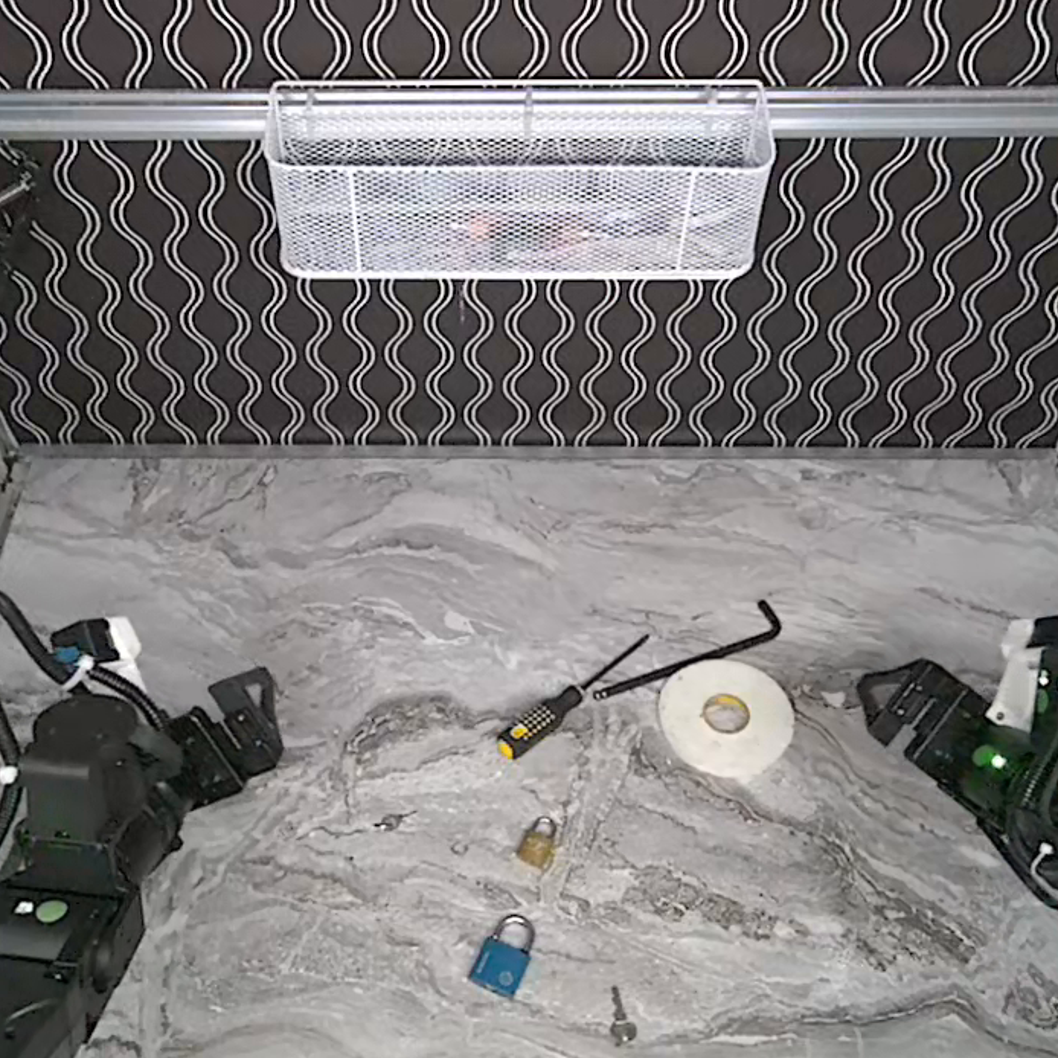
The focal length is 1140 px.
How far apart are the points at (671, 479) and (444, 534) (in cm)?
25.3
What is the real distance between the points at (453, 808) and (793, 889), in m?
0.285
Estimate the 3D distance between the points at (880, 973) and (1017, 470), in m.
0.596
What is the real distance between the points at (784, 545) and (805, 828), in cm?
31.6
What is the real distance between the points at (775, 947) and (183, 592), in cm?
62.8
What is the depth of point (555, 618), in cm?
108.9
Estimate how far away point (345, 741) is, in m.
1.005
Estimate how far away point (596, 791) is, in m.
0.976
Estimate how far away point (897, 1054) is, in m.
0.839
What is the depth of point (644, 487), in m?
1.200
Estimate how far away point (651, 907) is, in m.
0.912
